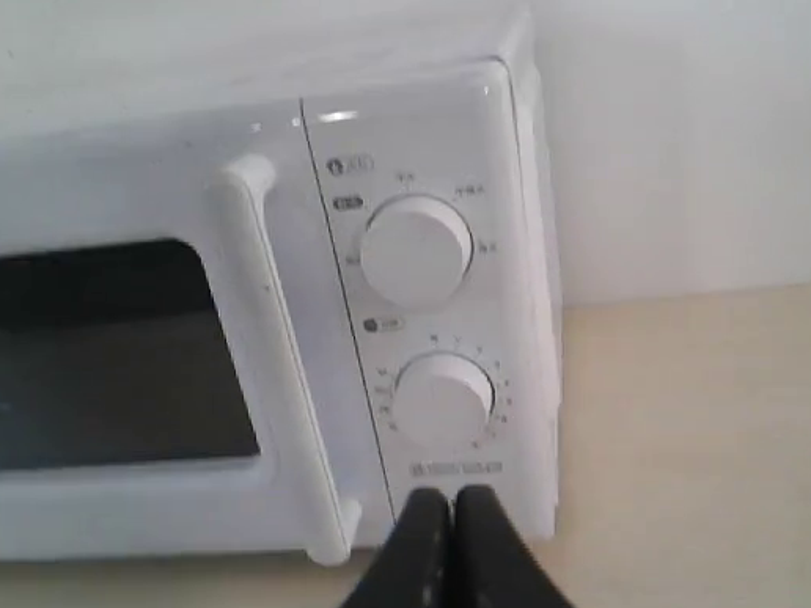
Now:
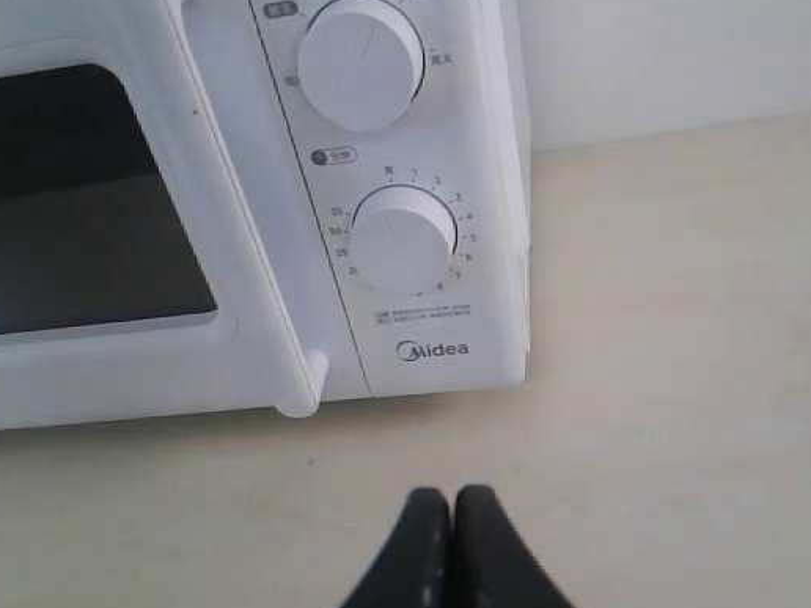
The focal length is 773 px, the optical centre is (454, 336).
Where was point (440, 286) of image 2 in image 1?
[475, 445]
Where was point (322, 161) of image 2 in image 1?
[373, 328]
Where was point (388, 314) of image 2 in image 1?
[423, 468]
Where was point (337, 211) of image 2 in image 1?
[382, 372]
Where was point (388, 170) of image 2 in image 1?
[434, 338]
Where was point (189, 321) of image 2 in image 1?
[231, 464]
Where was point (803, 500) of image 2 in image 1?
out of view
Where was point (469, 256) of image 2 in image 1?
[504, 418]
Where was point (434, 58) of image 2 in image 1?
[481, 247]
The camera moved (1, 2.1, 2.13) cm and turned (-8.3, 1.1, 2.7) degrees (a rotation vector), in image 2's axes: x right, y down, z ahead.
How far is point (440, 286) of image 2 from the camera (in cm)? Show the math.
In image 1: (475, 445)
Lens distortion: small
Corrected for the turn = (475, 445) rotated by (8.3, -1.1, -2.7) degrees = (462, 332)
Disparity in y = 332 - 286 = 46 px
Pixels from centre = 332 - 336 = -4 px
Depth = (focal length × move down - pixels from centre × move ahead) / disparity = (773 × 2.1 - (-4) × 2.13) / 46 = (1623.3 - (-8.52)) / 46 = 1631.82 / 46 = 35.5 cm
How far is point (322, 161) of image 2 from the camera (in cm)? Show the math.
In image 1: (373, 328)
Lens distortion: small
Corrected for the turn = (373, 328) rotated by (8.3, -1.1, -2.7) degrees = (354, 219)
Disparity in y = 219 - 161 = 58 px
Pixels from centre = 219 - 336 = -117 px
Depth = (focal length × move down - pixels from centre × move ahead) / disparity = (773 × 2.1 - (-117) × 2.13) / 58 = (1623.3 - (-249.21)) / 58 = 1872.51 / 58 = 32.3 cm
